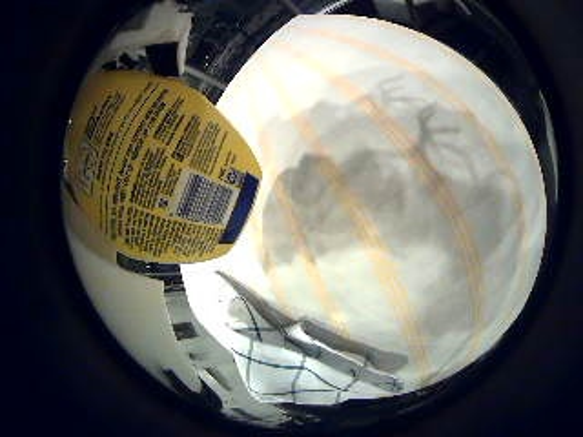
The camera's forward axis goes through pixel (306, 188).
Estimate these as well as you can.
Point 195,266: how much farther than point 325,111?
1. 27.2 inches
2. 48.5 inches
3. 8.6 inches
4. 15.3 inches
3.
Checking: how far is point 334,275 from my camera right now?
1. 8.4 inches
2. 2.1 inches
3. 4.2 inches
3.
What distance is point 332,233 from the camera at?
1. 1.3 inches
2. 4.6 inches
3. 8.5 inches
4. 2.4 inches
2.
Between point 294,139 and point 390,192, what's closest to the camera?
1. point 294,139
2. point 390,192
2.
